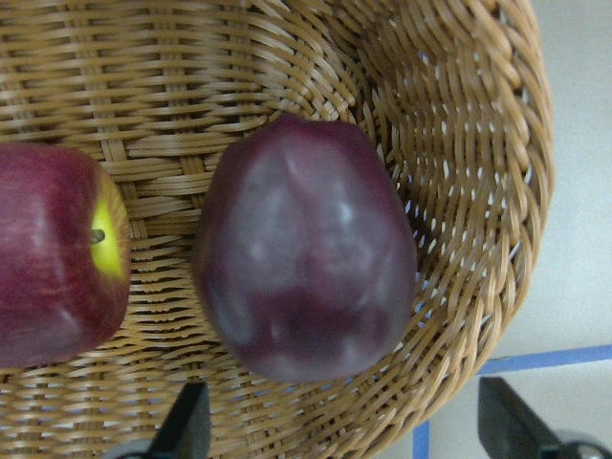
Question: Which one is deeper in the image, point [138, 49] or point [86, 333]? Answer in a sentence.
Answer: Point [138, 49] is the farther one.

Question: Find the distance between point [234, 91] and the camera. Report lengths in m. Tell me briefly.
Answer: Maybe 0.184 meters.

Question: Guess how far point [68, 307] is from the lens. Report lengths in m. Tell me briefly.
Answer: About 0.134 meters from the camera.

Question: What's the camera's distance to point [12, 166]? Report lengths in m. Answer in a sentence.
Answer: I'd estimate 0.131 meters.

Question: How far is point [382, 238] from me, looking through this camera? Report lengths in m. Tell me briefly.
Answer: Around 0.147 meters.

